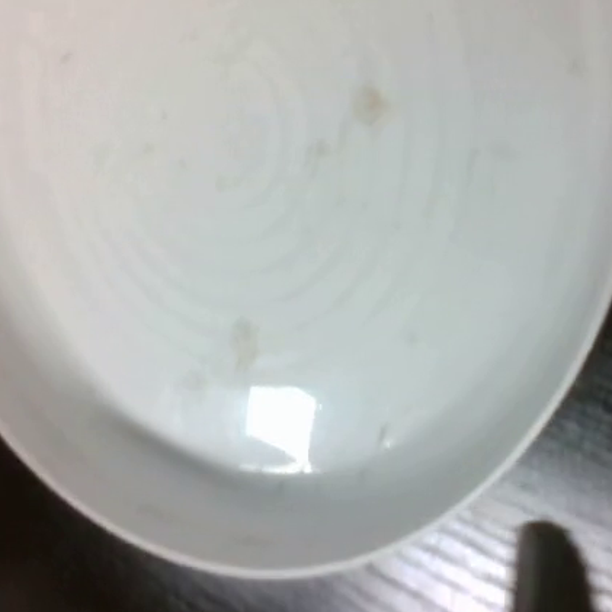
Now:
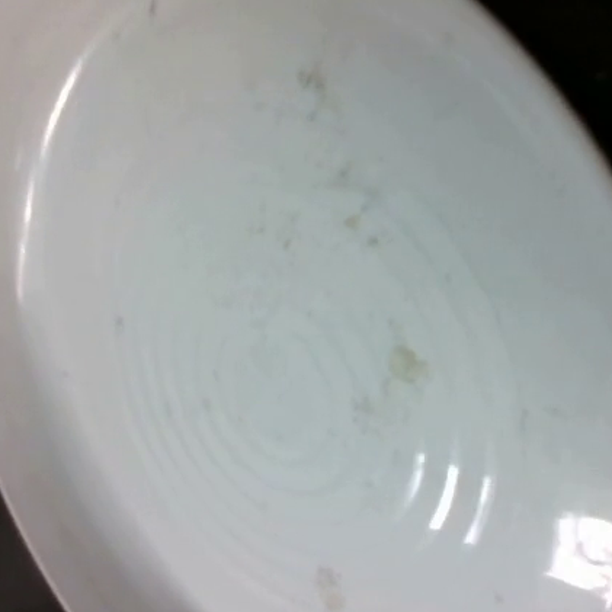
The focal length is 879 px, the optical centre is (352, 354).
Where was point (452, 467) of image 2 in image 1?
[387, 208]
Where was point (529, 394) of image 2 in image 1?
[474, 137]
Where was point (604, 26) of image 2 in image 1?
out of view
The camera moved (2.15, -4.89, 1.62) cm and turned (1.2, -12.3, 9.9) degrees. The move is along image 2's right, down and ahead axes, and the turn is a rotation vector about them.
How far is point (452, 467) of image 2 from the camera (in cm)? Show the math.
In image 1: (387, 208)
Lens distortion: small
Without the rotation = (387, 208) rotated by (-1.2, 12.3, -9.9) degrees = (554, 202)
Shift in y = 202 - 467 = -265 px
Pixels from centre = 202 - 354 = -152 px
Depth = (focal length * move down - pixels from centre * move ahead) / shift = (879 * (-4.89) - (-152) * 1.62) / (-265) = (-4298.31 - (-246.24)) / (-265) = -4052.07 / (-265) = 15.3 cm
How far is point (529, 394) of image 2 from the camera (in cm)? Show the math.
In image 1: (474, 137)
Lens distortion: small
Without the rotation = (474, 137) rotated by (-1.2, 12.3, -9.9) degrees = (633, 111)
Shift in y = 111 - 394 = -283 px
Pixels from centre = 111 - 354 = -243 px
Depth = (focal length * move down - pixels from centre * move ahead) / shift = (879 * (-4.89) - (-243) * 1.62) / (-283) = (-4298.31 - (-393.66)) / (-283) = -3904.65 / (-283) = 13.8 cm
